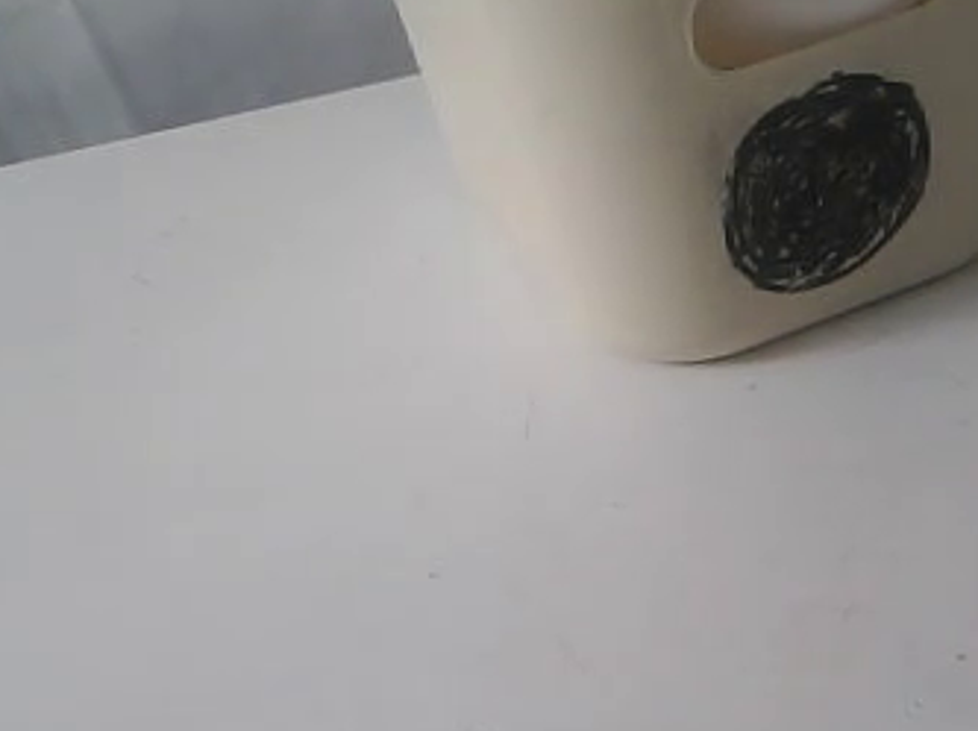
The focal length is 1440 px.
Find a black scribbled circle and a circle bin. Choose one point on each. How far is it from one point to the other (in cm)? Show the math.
Black scribbled circle: pixel (826, 177), depth ≈ 43.0 cm
Circle bin: pixel (709, 206), depth ≈ 42.2 cm
Gap across the image ≈ 3.7 cm
Depth gap = 43.0 − 42.2 = 0.8 cm
Total distance = √(gap across the image² + depth gap²) = √(3.7² + 0.8²) = 3.8 cm
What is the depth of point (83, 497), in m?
0.471
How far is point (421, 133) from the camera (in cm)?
65.5
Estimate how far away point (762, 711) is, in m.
0.345
